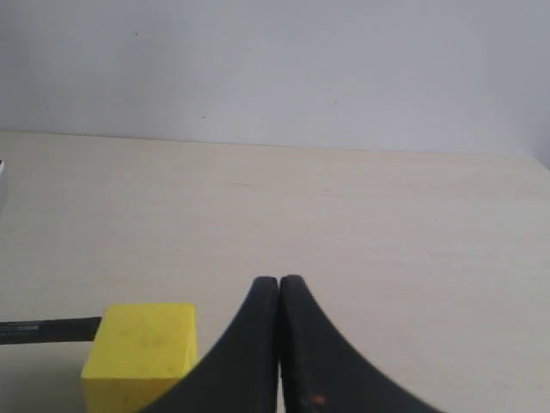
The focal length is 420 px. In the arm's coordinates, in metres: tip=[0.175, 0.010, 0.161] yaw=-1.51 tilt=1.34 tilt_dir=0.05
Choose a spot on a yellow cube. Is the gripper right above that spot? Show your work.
Yellow cube: at (142, 348)
Going straight down, the gripper lands: below the image
Offset right in the image ≈ -0.066 m
Offset up in the image ≈ 0.065 m
Image right, in the arm's axes = (cos(yaw), sin(yaw)) = (cos(-1.51), sin(-1.51)) = (0.061, -0.998)
Image up, in the arm's axes = (-sin(yaw), cos(yaw)) = (0.998, 0.061)
Move = offset right * image right + offset up * image up = -0.066 * (0.061, -0.998) + 0.065 * (0.998, 0.061) = (0.061, 0.070) m
Goal = tip + move = (0.175, 0.010) + (0.061, 0.070) = (0.236, 0.080) m
Distance to move = sqrt(0.061^2 + 0.070^2) = 0.093 m
Lined up (within 0.02 m)? 0.093 >= 0.02, so no
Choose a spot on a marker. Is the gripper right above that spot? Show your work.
Marker: at (47, 329)
Going straight down, the gripper lands: below the image
Offset right in the image ≈ -0.127 m
Offset up in the image ≈ 0.084 m
Image right, in the arm's axes = (cos(yaw), sin(yaw)) = (cos(-1.51), sin(-1.51)) = (0.061, -0.998)
Image up, in the arm's axes = (-sin(yaw), cos(yaw)) = (0.998, 0.061)
Move = offset right * image right + offset up * image up = -0.127 * (0.061, -0.998) + 0.084 * (0.998, 0.061) = (0.076, 0.132) m
Goal = tip + move = (0.175, 0.010) + (0.076, 0.132) = (0.251, 0.142) m
Distance to move = sqrt(0.076^2 + 0.132^2) = 0.152 m
Lined up (within 0.02 m)? 0.152 >= 0.02, so no
